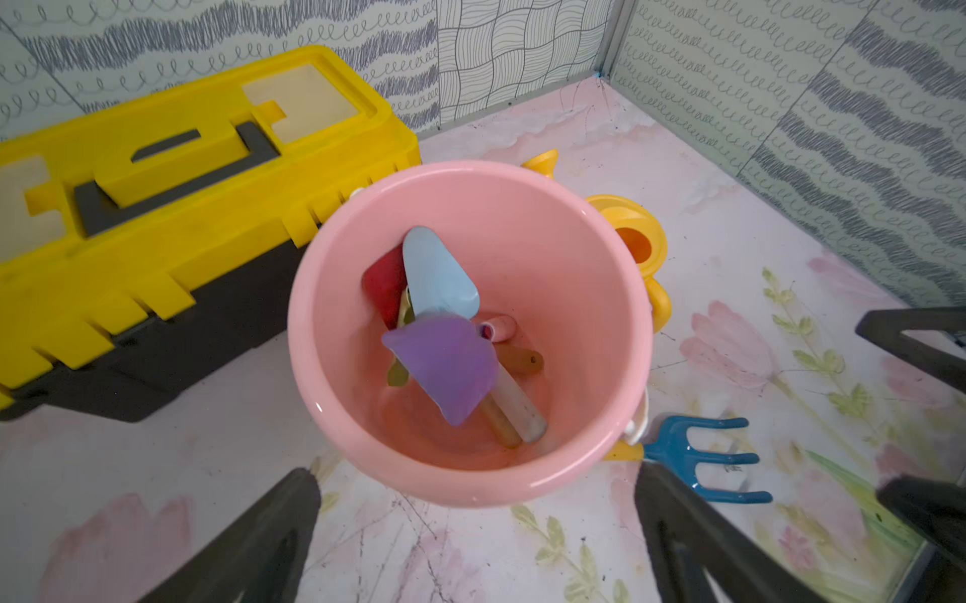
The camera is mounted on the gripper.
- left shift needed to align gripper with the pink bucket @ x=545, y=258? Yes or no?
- No
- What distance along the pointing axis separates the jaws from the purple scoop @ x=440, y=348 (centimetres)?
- 11.9 cm along the approach axis.
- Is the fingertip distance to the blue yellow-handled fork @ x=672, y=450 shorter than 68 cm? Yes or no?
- Yes
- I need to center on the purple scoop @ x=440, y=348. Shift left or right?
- Should be left.
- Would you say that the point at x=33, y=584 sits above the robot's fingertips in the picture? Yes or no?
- No.
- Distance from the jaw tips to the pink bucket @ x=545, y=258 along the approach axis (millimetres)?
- 212 mm ahead.
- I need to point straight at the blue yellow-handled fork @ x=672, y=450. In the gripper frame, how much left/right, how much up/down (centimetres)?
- It's 19.2 cm right and 19.0 cm down.
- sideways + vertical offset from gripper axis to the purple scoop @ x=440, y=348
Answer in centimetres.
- You'd move 2.3 cm left and 4.1 cm down.
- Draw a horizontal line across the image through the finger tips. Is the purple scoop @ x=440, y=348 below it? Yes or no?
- No.
